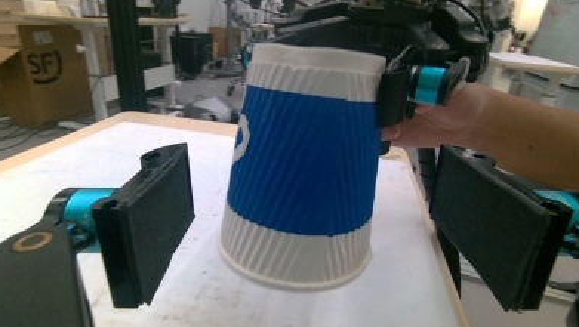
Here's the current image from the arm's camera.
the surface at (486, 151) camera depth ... 27 cm
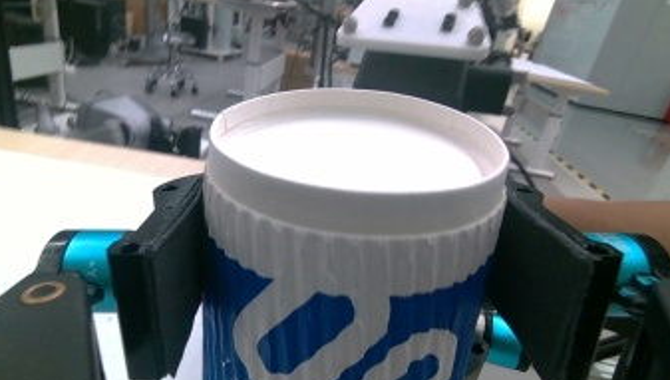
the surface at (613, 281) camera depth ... 7 cm
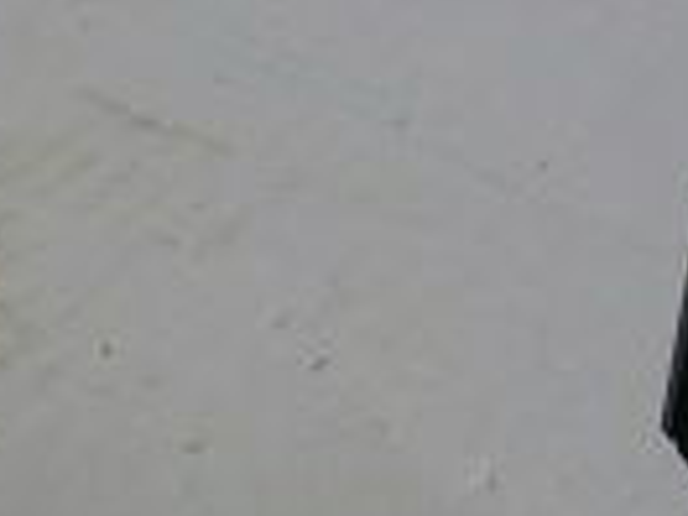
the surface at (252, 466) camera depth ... 21 cm
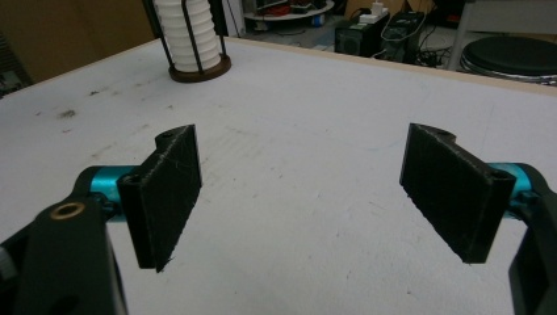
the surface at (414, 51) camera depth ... 168 cm
